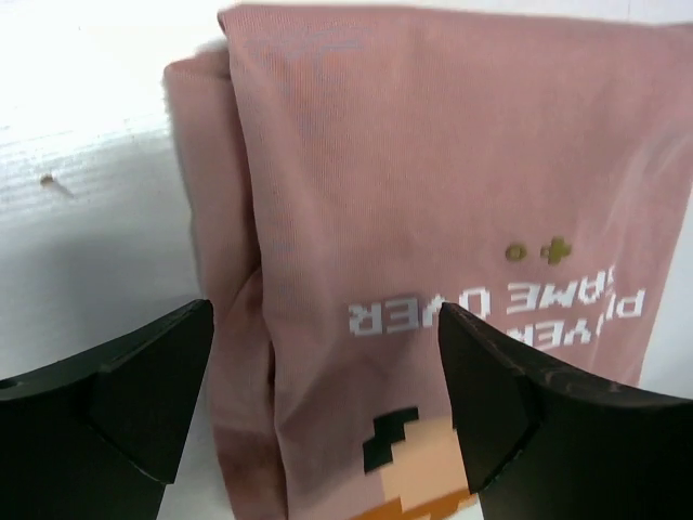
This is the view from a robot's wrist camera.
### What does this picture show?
It shows a folded pink garment with a printed design on a white surface, seen between two black gripper fingers.

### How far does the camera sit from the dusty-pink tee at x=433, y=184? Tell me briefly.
Roughly 144mm from the viewpoint.

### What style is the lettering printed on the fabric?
The lettering is white and blocky, like pixelated video game text.

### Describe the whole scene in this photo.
A folded piece of dusty-pink fabric, which looks like a T-shirt, lies on a shiny white surface. It has white pixel-style lettering and part of a blocky orange, tan and black design. Two black gripper fingers reach in from the lower left and lower right.

